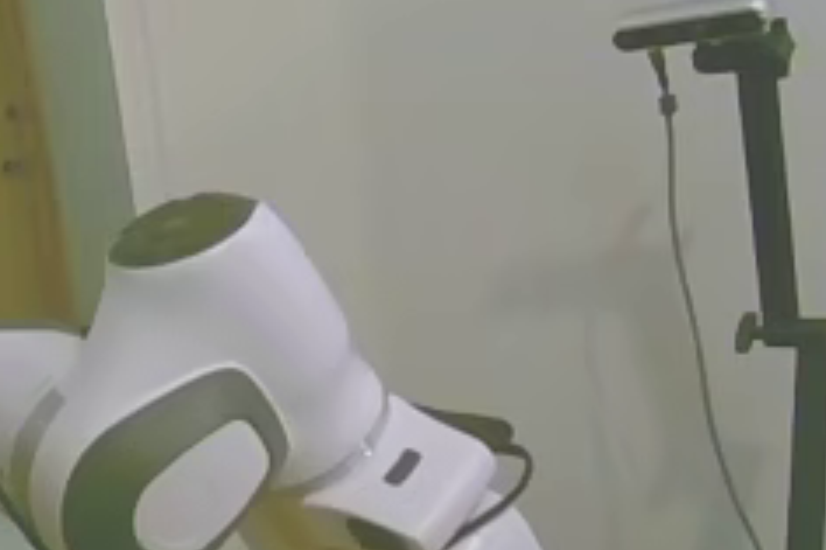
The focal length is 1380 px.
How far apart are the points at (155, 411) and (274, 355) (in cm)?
6.2
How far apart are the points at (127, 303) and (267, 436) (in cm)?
8.3
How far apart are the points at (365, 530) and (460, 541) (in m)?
0.044
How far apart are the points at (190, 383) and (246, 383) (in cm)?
2.5
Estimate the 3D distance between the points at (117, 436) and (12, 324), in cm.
14.0
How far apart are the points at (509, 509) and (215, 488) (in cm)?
15.2
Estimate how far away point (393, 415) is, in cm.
66.6
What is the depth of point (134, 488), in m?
0.568
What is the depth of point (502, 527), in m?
0.647
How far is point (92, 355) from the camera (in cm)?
59.4
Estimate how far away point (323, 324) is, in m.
0.617
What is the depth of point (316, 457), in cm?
63.8
